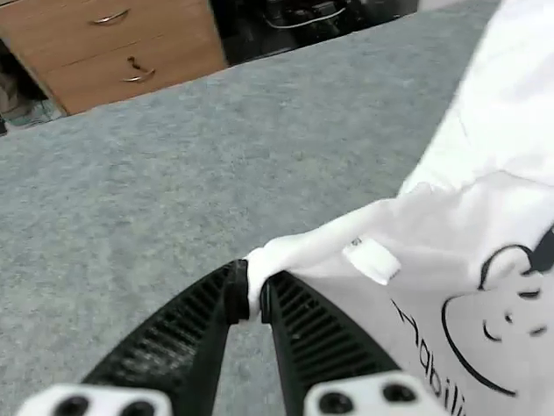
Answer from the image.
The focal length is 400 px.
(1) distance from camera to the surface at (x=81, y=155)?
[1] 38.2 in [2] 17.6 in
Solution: [2]
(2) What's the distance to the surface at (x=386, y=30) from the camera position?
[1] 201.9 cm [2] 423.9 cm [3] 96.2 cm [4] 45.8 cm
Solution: [4]
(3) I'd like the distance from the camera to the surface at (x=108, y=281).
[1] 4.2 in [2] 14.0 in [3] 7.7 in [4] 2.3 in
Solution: [2]
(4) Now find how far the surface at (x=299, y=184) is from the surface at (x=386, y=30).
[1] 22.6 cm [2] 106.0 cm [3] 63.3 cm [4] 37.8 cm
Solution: [1]
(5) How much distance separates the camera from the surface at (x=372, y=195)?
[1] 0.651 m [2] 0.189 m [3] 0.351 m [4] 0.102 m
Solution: [3]
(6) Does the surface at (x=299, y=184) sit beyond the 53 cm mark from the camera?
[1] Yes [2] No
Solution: [2]
